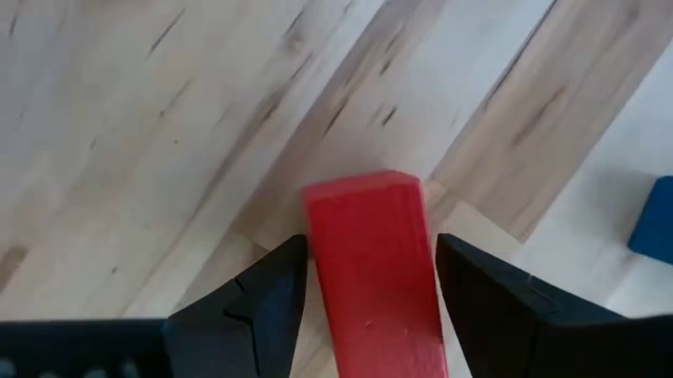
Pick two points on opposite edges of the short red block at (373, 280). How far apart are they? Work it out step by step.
Actual size ≈ 2.8 cm
Edge pixels: (321, 288), (433, 271)
Apparent size = √((433 − 321)² + (288 − 271)²) = 113 px
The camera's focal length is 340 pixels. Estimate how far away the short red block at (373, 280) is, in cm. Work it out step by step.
Depth = focal length × actual size / apparent size = 340 × 2.8 / 113 = 8.4 cm
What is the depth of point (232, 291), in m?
0.07
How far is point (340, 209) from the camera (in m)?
0.08
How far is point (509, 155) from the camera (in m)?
0.11
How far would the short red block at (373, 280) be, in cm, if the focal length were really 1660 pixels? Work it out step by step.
Depth = focal length × actual size / apparent size = 1660 × 2.8 / 113 = 41.1 cm
